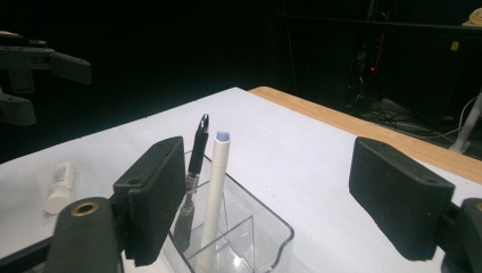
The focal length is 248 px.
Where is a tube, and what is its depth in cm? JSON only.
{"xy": [60, 185], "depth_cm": 31.9}
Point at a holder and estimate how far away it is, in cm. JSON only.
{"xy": [256, 239], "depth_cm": 19.5}
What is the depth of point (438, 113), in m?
1.56
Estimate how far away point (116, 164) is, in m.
0.39
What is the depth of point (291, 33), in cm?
144.8
